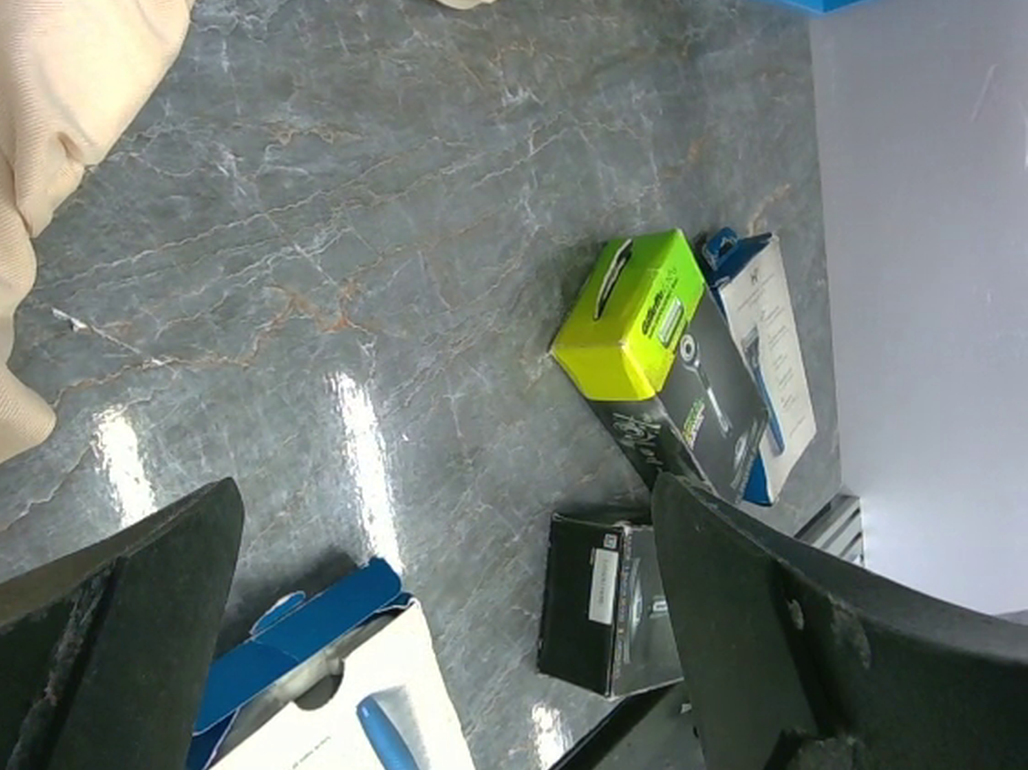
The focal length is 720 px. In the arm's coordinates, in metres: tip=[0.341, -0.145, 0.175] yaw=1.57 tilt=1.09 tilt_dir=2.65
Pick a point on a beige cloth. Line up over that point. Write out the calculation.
Beige cloth: pixel (6, 72)
Going straight down, the gripper lands at: (155, 460)
Error right in the image ≈ -0.058 m
Error up in the image ≈ 0.114 m
Image right, in the arm's axes = (cos(yaw), sin(yaw)) = (cos(1.57), sin(1.57)) = (0.001, 1.000)
Image up, in the arm's axes = (-sin(yaw), cos(yaw)) = (-1.000, 0.001)
Move = error right · image right + error up · image up = -0.058 · (0.001, 1.000) + 0.114 · (-1.000, 0.001) = (-0.114, -0.058) m
New position = tip + move = (0.341, -0.145) + (-0.114, -0.058) = (0.227, -0.203) m
Length of the move = √((-0.114)² + (-0.058)²) = 0.128 m
Lined up to begin with (within 0.02 m)? 0.128 ≥ 0.02, so no
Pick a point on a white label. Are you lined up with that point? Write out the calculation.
White label: pixel (602, 591)
Going straight down, the gripper lands at: (155, 460)
Error right in the image ≈ 0.236 m
Error up in the image ≈ -0.084 m
Image right, in the arm's axes = (cos(yaw), sin(yaw)) = (cos(1.57), sin(1.57)) = (0.001, 1.000)
Image up, in the arm's axes = (-sin(yaw), cos(yaw)) = (-1.000, 0.001)
Move = error right · image right + error up · image up = 0.236 · (0.001, 1.000) + (-0.084) · (-1.000, 0.001) = (0.084, 0.236) m
New position = tip + move = (0.341, -0.145) + (0.084, 0.236) = (0.425, 0.091) m
Length of the move = √(0.084² + 0.236²) = 0.251 m
Lined up (within 0.02 m)? 0.251 ≥ 0.02, so no
